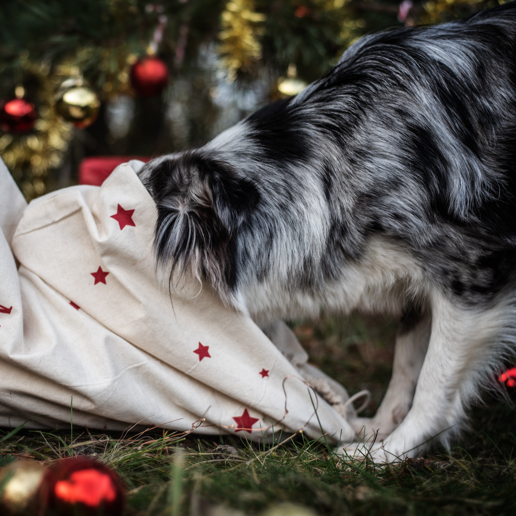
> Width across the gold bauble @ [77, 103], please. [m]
0.061 metres
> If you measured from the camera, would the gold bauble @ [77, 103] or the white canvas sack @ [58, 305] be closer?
The white canvas sack
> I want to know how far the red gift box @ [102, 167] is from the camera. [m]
0.933 metres
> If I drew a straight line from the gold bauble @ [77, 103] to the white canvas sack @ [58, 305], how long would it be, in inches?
13.6 inches
